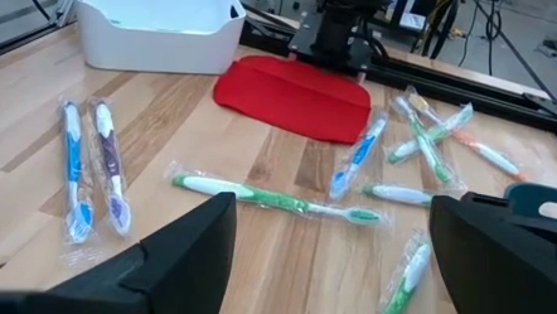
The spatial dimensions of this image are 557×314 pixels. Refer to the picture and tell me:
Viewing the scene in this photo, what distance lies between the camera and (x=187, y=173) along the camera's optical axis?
375 mm

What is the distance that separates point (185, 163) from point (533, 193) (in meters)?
0.301

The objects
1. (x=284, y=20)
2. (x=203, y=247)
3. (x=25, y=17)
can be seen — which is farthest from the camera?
(x=25, y=17)

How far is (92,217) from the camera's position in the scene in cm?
31.0

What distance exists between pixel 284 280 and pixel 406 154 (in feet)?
0.762

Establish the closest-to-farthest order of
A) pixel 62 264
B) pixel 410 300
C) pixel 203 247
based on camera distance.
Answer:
pixel 203 247 < pixel 62 264 < pixel 410 300

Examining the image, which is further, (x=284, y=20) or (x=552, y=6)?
(x=552, y=6)

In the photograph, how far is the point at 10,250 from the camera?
283mm

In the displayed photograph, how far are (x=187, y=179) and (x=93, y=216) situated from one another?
0.079m

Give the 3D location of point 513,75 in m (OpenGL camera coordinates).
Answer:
(1.957, 0.681, -3.285)

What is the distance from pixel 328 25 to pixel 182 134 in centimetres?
29.8

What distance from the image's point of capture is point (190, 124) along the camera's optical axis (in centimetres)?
43.8

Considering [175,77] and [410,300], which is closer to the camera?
[410,300]

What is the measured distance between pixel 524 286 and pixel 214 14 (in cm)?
57.8

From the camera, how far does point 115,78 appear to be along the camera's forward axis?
0.479 m

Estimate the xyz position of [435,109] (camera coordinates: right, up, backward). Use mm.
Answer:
(229, 70, -585)

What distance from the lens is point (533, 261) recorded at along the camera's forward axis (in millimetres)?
67

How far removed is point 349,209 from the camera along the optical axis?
0.364 m

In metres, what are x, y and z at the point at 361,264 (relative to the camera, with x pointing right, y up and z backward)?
(0.067, -0.086, -0.330)

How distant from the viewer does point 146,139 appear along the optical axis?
1.326 ft

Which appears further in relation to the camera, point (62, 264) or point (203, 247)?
point (62, 264)

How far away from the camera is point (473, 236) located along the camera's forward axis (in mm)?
83
